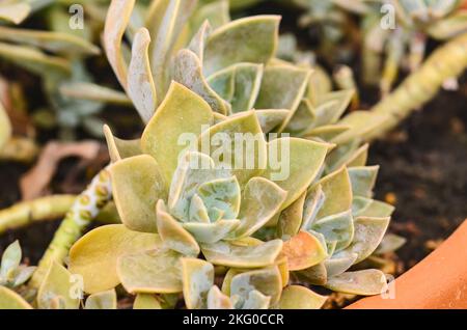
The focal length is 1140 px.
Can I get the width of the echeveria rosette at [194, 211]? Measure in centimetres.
roughly 8.7 cm
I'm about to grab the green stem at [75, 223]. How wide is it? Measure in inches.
I'd put it at 0.3 in.
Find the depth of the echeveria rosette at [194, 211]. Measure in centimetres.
36.2 cm, roughly.
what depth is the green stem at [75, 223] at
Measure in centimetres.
Looks like 40.8 cm.
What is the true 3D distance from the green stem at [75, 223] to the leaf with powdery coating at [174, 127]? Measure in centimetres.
Around 6.0 cm, point to point.
